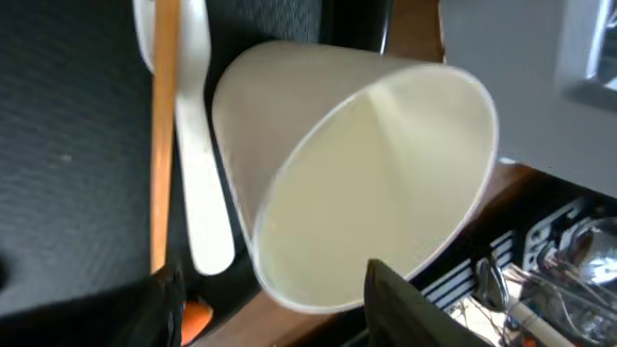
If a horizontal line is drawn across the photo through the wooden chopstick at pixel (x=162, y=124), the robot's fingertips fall below it.
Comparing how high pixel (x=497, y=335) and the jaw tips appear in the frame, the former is lower.
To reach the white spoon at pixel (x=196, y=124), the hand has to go left.
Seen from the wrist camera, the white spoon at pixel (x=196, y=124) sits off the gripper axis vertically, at 2.1 cm up.
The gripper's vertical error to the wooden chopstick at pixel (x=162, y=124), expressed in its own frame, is 2.5 cm up.
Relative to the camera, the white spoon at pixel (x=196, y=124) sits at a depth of 14.4 cm.
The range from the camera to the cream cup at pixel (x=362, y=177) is 13.3 cm.
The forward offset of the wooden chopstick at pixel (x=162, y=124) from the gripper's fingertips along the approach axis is 5.5 cm.
